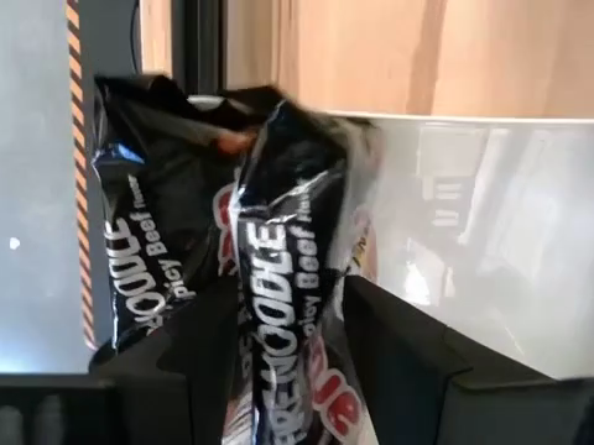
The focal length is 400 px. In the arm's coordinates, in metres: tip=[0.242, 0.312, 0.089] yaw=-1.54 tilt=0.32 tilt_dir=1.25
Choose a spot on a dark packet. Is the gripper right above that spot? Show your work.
Dark packet: at (287, 284)
Where the gripper would land: (297, 295)
Offset right in the image: about 0.002 m
Offset up in the image: about 0.012 m
Image right, in the arm's axes = (cos(yaw), sin(yaw)) = (cos(-1.54), sin(-1.54)) = (0.031, -1.000)
Image up, in the arm's axes = (-sin(yaw), cos(yaw)) = (1.000, 0.031)
Move = offset right * image right + offset up * image up = 0.002 * (0.031, -1.000) + 0.012 * (1.000, 0.031) = (0.012, -0.002) m
Target = tip + move = (0.242, 0.312) + (0.012, -0.002) = (0.254, 0.310) m
Length of the move = sqrt(0.012^2 + (-0.002)^2) = 0.012 m
Lined up (within 0.02 m)? 0.012 < 0.02, so yes
